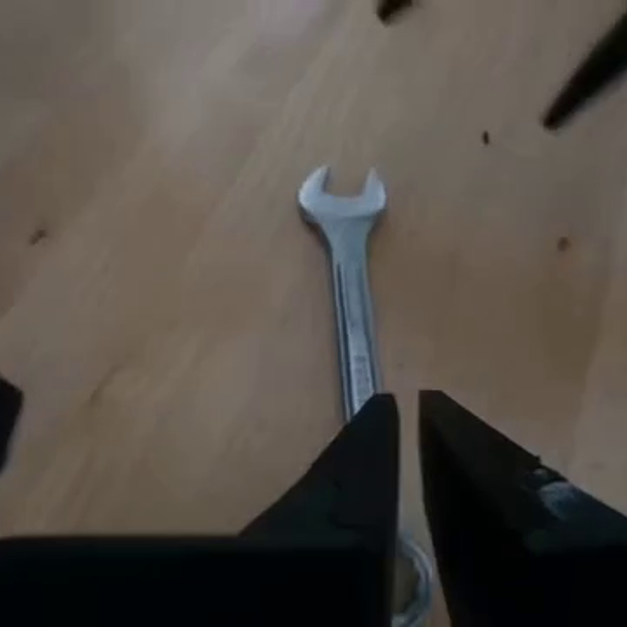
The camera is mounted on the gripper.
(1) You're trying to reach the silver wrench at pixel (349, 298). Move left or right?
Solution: The silver wrench at pixel (349, 298)? left.
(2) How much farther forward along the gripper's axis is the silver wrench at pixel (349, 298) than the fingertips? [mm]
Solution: 67 millimeters in the pointing direction.
